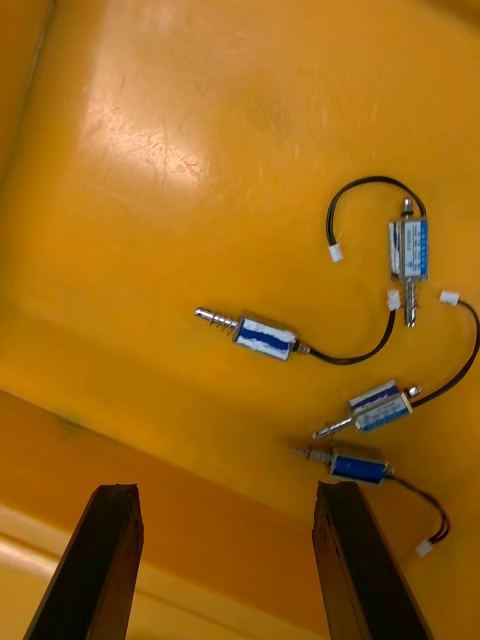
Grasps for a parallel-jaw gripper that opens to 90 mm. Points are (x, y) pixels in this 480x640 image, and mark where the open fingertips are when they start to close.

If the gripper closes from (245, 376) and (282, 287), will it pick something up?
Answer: Yes

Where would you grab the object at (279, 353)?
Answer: [[252, 365], [274, 300]]

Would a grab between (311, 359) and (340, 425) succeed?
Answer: No

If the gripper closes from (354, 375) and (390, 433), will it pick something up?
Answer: Yes

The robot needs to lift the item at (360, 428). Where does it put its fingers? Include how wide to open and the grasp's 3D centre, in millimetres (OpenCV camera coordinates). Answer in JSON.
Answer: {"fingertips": [[340, 388], [370, 437]], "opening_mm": 35, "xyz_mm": [69, 57, 216]}

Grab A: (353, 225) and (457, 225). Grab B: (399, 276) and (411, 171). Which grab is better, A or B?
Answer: A

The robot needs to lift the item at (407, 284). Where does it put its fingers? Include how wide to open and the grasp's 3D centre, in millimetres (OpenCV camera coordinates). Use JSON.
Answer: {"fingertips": [[368, 265], [441, 260]], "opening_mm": 36, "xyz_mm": [87, -24, 195]}

